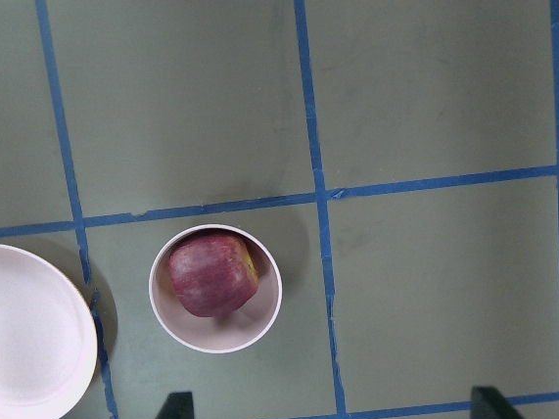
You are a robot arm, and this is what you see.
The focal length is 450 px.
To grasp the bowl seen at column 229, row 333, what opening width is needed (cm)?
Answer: 11.9
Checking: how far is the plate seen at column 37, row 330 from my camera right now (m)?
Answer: 0.464
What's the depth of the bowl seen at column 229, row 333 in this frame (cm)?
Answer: 43.7
